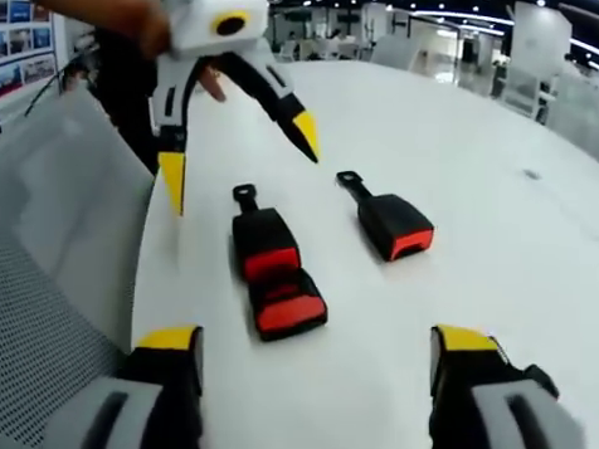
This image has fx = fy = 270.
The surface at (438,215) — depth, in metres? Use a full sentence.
The z-distance from the camera to the surface at (438,215) is 0.274 metres.
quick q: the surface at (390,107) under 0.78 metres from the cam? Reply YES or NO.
YES
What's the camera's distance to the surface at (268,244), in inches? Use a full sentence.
The distance between the lens and the surface at (268,244) is 8.2 inches.
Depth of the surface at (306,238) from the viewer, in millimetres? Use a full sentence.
From the viewpoint of this photo, the surface at (306,238) is 256 millimetres away.
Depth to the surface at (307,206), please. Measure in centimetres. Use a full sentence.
From where the picture was taken, the surface at (307,206) is about 29.4 centimetres away.
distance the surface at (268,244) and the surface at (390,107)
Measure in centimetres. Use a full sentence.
The real-world distance between the surface at (268,244) and the surface at (390,107) is approximately 56.5 centimetres.
